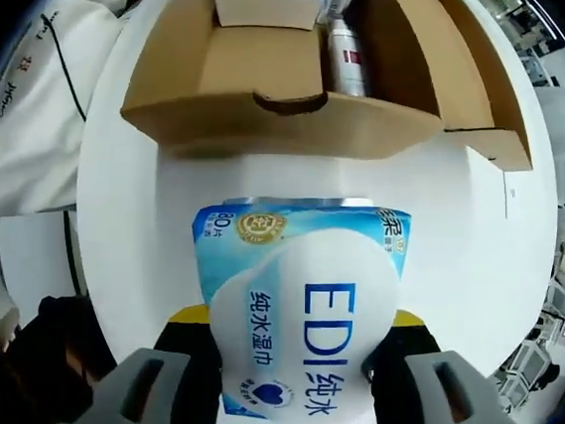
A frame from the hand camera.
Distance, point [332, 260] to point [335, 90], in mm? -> about 137 millimeters
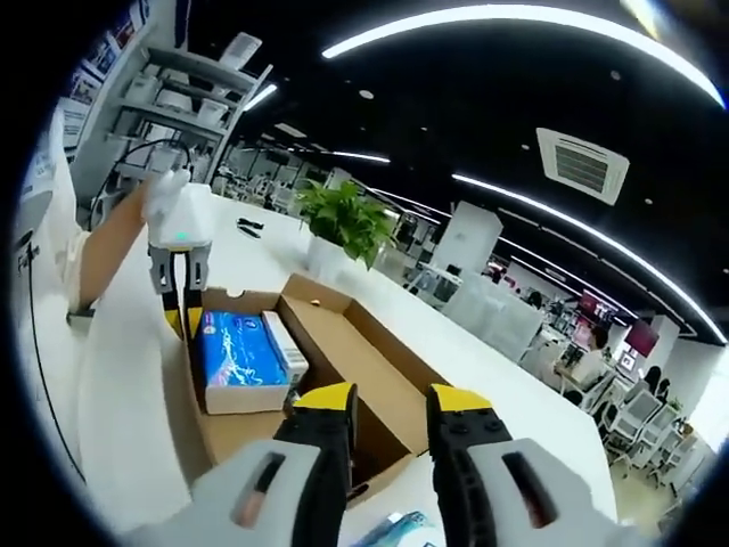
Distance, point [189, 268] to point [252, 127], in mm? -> about 5769 millimeters
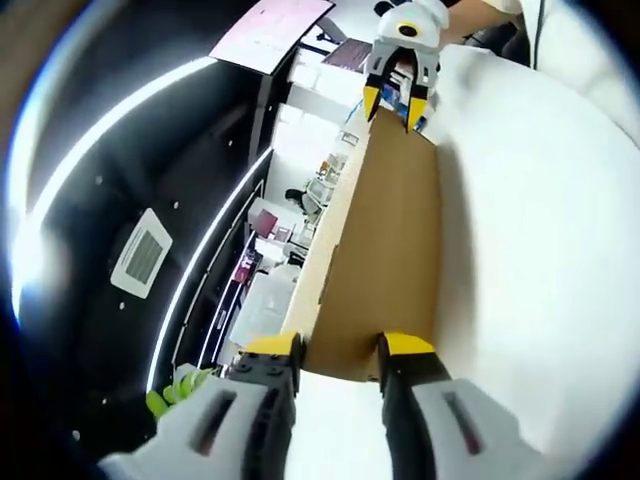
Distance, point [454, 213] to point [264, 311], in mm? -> about 1107 millimeters
